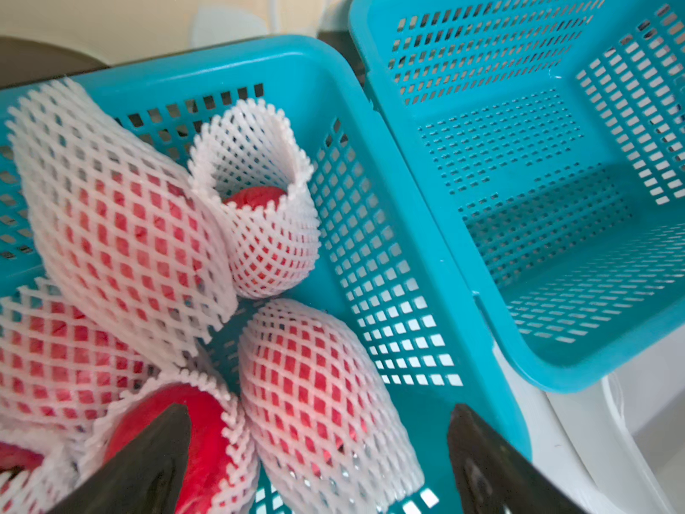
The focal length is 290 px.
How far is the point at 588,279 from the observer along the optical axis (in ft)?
0.858

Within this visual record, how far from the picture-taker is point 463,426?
3.53 inches

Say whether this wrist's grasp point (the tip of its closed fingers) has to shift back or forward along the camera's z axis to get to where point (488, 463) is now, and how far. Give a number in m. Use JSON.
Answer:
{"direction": "back", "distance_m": 0.019}

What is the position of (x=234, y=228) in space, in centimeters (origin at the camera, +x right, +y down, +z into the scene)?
(-5.5, -1.4, 14.1)

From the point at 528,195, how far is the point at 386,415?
282 mm

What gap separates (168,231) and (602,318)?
0.261m

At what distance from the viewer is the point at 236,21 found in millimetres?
174

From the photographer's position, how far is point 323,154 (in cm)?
20.9

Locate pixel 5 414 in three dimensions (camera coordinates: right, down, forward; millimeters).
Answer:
(-153, 67, 118)

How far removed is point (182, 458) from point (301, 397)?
62mm

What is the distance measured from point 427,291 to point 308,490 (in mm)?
109

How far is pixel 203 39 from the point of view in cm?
17.3

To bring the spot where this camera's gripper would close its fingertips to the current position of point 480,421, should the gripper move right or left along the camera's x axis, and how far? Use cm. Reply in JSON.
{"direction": "right", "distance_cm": 4.7}

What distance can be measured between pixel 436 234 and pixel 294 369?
0.337 ft

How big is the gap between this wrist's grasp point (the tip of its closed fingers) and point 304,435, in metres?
0.053

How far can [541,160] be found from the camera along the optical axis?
342 mm

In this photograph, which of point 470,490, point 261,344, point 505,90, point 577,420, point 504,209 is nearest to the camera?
point 470,490

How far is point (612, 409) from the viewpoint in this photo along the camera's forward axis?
205 millimetres

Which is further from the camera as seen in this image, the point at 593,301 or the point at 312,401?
the point at 593,301

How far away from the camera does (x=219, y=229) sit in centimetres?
14.6

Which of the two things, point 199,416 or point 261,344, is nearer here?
point 199,416

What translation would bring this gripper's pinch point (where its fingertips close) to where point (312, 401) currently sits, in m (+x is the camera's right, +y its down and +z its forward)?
(-0.007, 0.017, 0.046)

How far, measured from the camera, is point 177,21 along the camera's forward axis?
157 millimetres

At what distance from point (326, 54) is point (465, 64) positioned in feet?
0.603

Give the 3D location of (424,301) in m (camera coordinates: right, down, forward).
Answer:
(0.047, 0.025, 0.173)

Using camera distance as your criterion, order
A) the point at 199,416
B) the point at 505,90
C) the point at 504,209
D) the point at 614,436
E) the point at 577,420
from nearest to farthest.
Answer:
the point at 199,416 → the point at 614,436 → the point at 577,420 → the point at 504,209 → the point at 505,90

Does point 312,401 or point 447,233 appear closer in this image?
point 312,401
